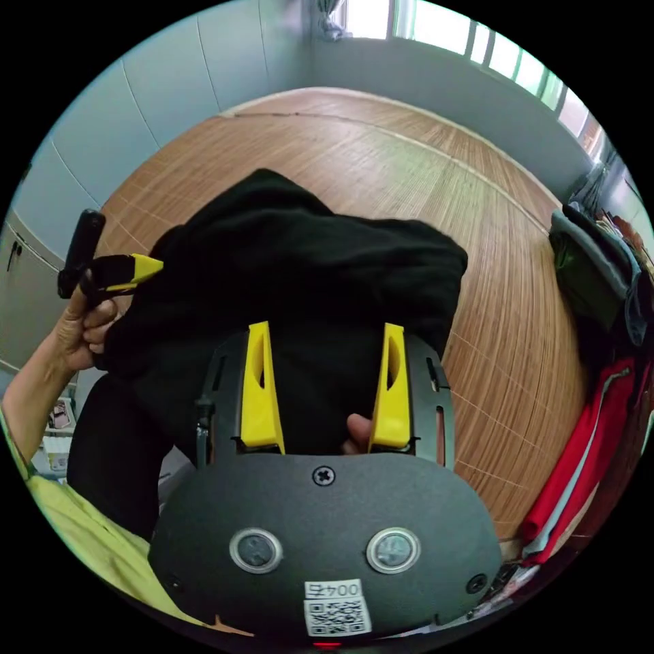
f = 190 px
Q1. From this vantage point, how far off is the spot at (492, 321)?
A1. 20.5 centimetres.

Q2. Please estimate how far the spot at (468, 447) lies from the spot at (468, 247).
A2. 29.1 centimetres.

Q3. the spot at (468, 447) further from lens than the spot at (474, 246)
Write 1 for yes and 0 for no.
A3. 0

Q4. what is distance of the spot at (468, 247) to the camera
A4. 23.8 centimetres.

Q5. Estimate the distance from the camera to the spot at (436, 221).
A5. 24.9 centimetres.

